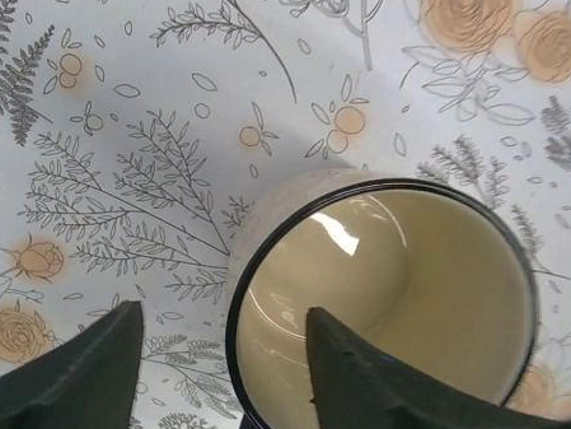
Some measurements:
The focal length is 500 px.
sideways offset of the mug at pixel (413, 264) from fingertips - Right 3.1 inches
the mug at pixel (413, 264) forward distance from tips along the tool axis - 2.0 inches
